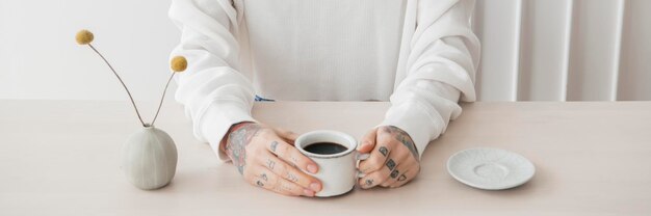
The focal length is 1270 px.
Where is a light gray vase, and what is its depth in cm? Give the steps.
Pixel: (150, 158)
Edge pixels: (149, 189), (150, 127)
Size in the image = √((150 - 149)² + (189 - 127)²) = 62 px
True size ≈ 8.6 cm
Depth = focal length × true size / size in the image = 1270 × 8.6 / 62 = 176.2 cm
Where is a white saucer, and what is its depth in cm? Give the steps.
Pixel: (490, 168)
Edge pixels: (447, 165), (535, 171)
Size in the image = √((535 - 447)² + (171 - 165)²) = 88 px
True size ≈ 12.7 cm
Depth = focal length × true size / size in the image = 1270 × 12.7 / 88 = 183.3 cm
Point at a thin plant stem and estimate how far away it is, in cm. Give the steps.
Pixel: (122, 82)
Edge pixels: (89, 44), (146, 126)
Size in the image = √((146 - 89)² + (126 - 44)²) = 100 px
True size ≈ 13.4 cm
Depth = focal length × true size / size in the image = 1270 × 13.4 / 100 = 170.2 cm
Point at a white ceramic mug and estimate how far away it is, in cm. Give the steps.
Pixel: (333, 164)
Edge pixels: (316, 131), (349, 190)
Size in the image = √((349 - 316)² + (190 - 131)²) = 68 px
True size ≈ 9.3 cm
Depth = focal length × true size / size in the image = 1270 × 9.3 / 68 = 173.7 cm
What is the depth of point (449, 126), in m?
2.039
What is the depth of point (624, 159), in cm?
186.8
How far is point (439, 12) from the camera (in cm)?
218.4
